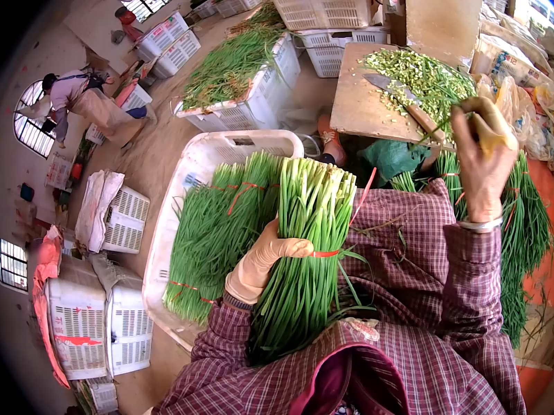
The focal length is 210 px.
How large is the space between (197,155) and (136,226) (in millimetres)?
791

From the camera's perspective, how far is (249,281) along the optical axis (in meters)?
0.276

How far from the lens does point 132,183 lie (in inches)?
59.95

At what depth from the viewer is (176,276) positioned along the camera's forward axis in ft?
2.200

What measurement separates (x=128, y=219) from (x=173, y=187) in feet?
2.290

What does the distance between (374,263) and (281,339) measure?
10.33 inches

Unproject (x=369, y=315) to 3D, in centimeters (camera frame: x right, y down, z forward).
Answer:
(17.3, 21.1, 34.6)

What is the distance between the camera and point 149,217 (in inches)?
49.85

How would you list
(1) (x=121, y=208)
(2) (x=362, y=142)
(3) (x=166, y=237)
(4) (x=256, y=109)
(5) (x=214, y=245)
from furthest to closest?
(1) (x=121, y=208) → (2) (x=362, y=142) → (4) (x=256, y=109) → (3) (x=166, y=237) → (5) (x=214, y=245)

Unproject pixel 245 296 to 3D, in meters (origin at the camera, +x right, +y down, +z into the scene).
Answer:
(-0.045, 0.123, 0.277)

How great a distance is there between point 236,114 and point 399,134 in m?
0.641

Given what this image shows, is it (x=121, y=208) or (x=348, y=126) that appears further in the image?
(x=121, y=208)

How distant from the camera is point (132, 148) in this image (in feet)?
5.900

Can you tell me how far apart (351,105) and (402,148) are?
195 mm

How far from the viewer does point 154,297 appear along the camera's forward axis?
613mm

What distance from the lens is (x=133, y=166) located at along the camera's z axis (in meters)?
1.603

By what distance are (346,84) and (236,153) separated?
1.461 ft

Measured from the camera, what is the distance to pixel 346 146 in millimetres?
935

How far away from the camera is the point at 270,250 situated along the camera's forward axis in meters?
0.253

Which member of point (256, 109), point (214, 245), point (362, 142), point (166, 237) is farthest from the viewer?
point (362, 142)

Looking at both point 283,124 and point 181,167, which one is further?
point 283,124

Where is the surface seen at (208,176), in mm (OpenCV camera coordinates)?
(-280, -126, 833)
